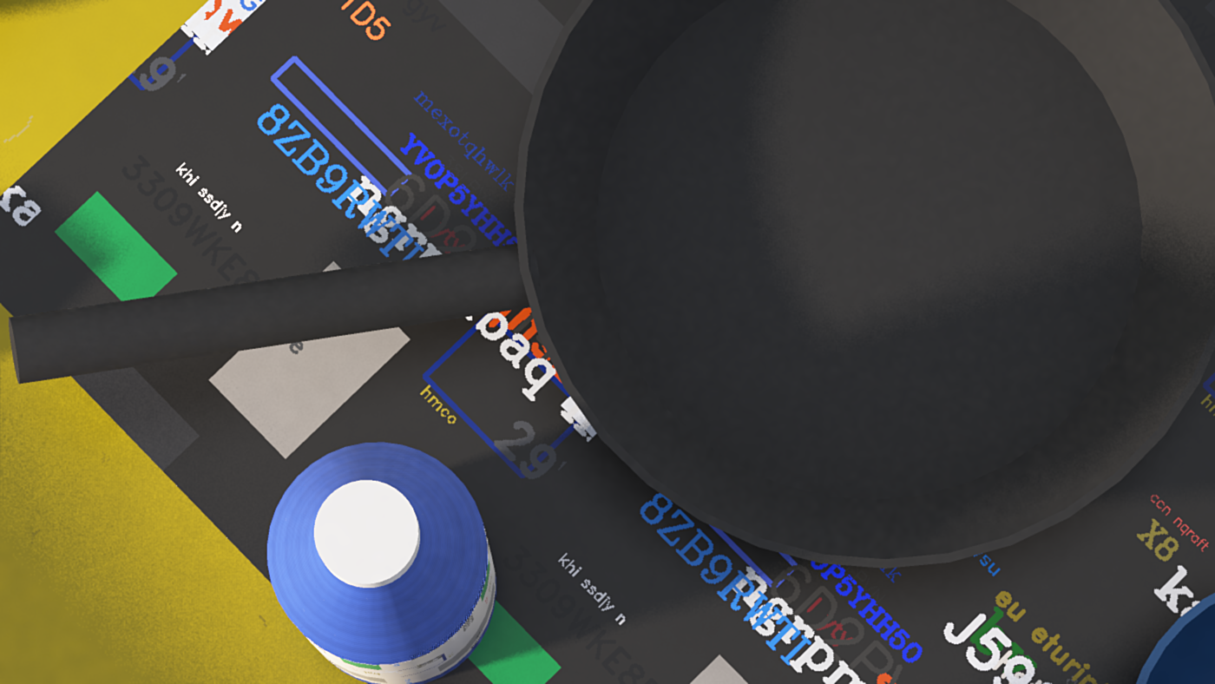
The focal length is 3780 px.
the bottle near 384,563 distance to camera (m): 1.09
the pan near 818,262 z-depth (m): 1.28
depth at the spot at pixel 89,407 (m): 1.28
